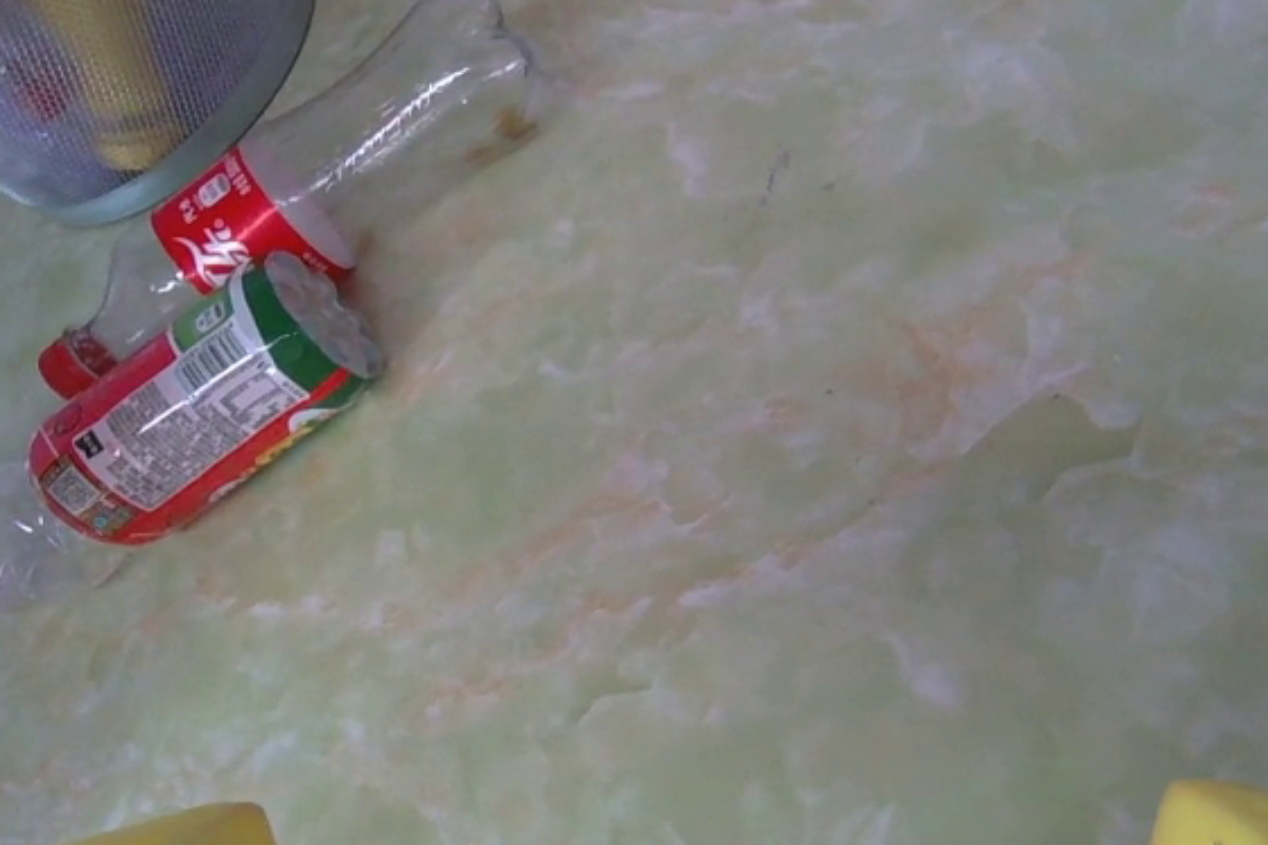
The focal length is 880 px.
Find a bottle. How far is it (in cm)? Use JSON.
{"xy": [446, 96], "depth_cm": 34.6}
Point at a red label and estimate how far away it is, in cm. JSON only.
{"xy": [220, 224], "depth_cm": 33.5}
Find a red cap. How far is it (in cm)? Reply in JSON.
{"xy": [64, 371], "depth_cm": 36.3}
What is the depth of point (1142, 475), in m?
0.244
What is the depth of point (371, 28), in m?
0.445
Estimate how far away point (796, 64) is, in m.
0.339
